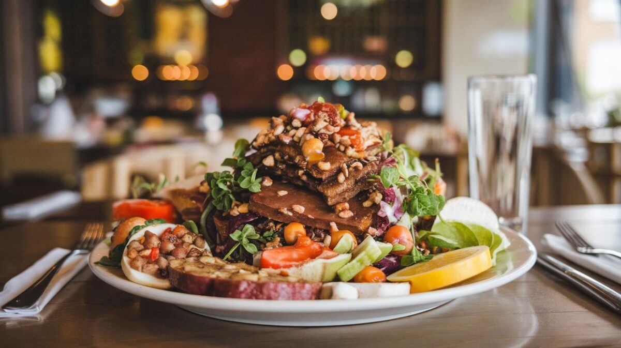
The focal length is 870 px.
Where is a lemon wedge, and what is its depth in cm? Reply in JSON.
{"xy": [445, 269], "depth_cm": 53.1}
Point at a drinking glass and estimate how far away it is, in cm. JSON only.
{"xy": [501, 144], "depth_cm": 76.3}
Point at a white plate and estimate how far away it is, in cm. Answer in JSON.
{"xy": [328, 309], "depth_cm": 48.8}
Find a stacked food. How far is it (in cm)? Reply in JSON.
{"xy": [315, 220], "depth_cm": 57.7}
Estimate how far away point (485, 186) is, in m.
0.769
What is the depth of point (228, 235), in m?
0.600
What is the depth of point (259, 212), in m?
0.586
